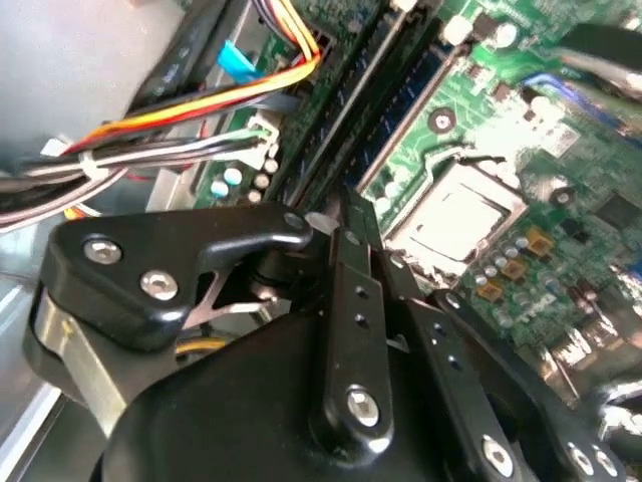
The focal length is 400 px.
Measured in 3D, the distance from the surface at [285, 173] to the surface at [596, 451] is 14.1 cm.
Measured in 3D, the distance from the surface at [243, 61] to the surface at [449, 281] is 15.6 cm.
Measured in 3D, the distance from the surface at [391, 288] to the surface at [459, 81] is 9.9 cm.
